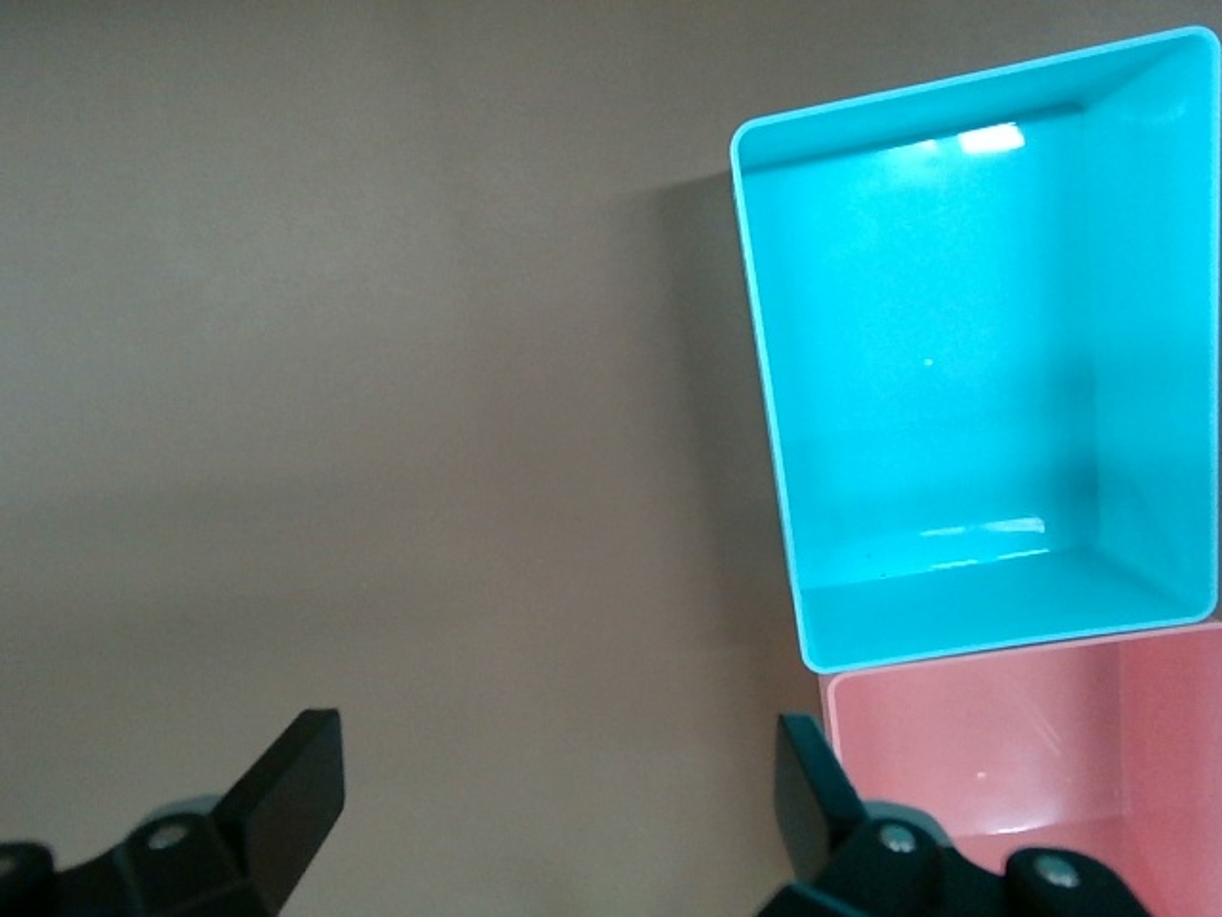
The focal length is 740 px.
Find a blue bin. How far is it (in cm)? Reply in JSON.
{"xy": [982, 249], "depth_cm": 48.3}
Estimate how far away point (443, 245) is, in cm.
50.0
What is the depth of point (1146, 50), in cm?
37.7
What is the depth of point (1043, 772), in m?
0.569
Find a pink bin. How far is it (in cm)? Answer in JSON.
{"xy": [1083, 746], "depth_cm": 56.2}
